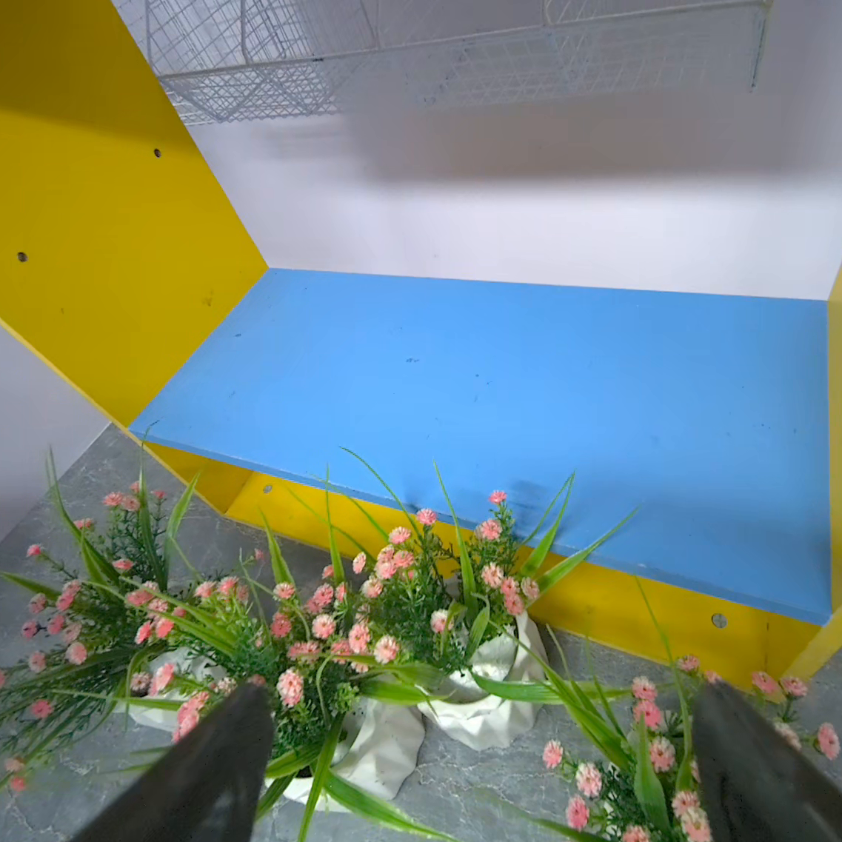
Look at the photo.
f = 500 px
- In the direction the gripper is pointing, how far off is the blue board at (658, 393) (inches)? Tell me briefly.
- 8.7 inches in the pointing direction.
- In the direction the gripper is pointing, how far off is the white flower pot at (475, 717) (inches)? Tell me briefly.
- 5.1 inches in the pointing direction.
- Determine whether the blue board is positioned to the right of the gripper in the frame.
- Yes.
